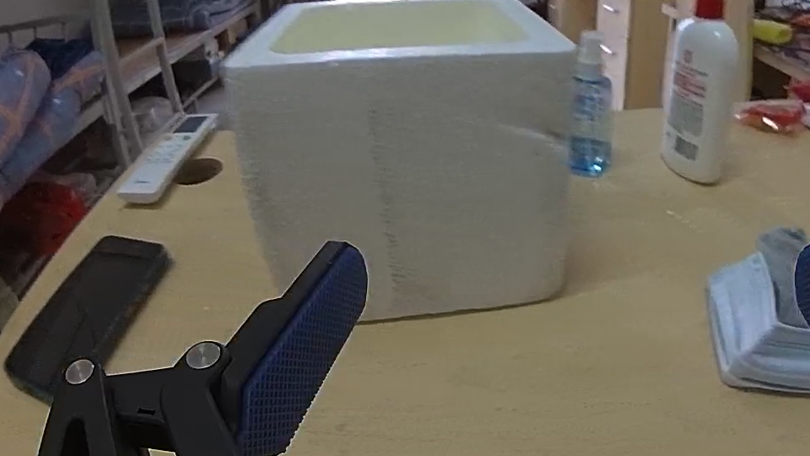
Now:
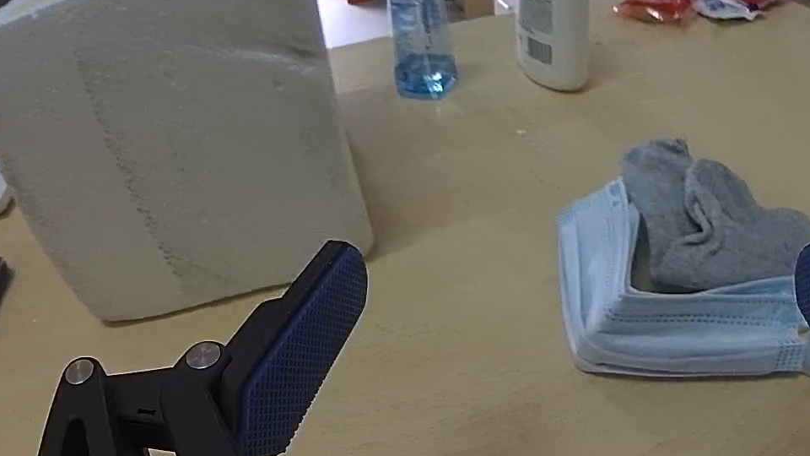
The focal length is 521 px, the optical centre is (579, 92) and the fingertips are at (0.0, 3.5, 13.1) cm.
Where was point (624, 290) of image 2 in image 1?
[776, 323]
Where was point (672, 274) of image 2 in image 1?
[798, 320]
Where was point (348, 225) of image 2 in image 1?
[550, 268]
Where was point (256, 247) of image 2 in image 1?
[474, 277]
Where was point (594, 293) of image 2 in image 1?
[745, 329]
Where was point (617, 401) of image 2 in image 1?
[751, 407]
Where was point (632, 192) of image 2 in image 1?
[768, 263]
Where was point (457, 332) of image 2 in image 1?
[635, 354]
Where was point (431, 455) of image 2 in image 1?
[617, 438]
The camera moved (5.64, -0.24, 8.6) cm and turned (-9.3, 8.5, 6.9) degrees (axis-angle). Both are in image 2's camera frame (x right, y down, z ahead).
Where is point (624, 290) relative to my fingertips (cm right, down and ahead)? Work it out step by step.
Same point in image 1: (776, 323)
Lens distortion: too large to triangulate
Depth ≈ 16.8 cm
Right of the camera ≈ 1.5 cm
Down from the camera ≈ 6.7 cm
From the fingertips = (right, down, depth) − fingertips = (1.5, 6.7, 16.8) − (0.0, 3.5, 13.1) = (1.5, 3.2, 3.7) cm
Would closing now pinch that exact spot? no
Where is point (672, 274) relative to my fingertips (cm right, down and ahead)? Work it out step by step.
Same point in image 1: (798, 320)
Lens distortion: too large to triangulate
Depth ≈ 20.9 cm
Right of the camera ≈ 4.0 cm
Down from the camera ≈ 7.7 cm
From the fingertips = (right, down, depth) − fingertips = (4.0, 7.7, 20.9) − (0.0, 3.5, 13.1) = (4.0, 4.2, 7.8) cm
Would closing now pinch that exact spot? no
